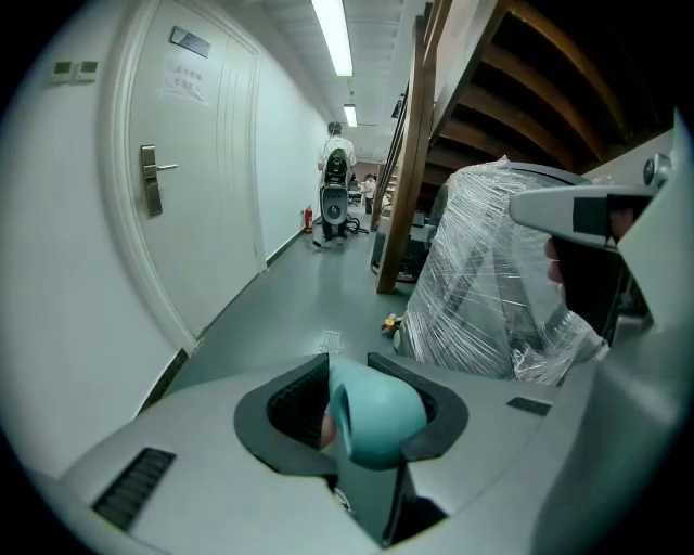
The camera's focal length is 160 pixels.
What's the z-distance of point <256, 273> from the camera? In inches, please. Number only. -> 64
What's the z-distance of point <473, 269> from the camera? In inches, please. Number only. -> 18
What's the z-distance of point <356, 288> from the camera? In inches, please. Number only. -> 65
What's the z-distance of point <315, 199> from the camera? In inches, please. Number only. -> 125
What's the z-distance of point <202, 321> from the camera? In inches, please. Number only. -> 37
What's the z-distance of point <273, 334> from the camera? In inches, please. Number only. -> 43
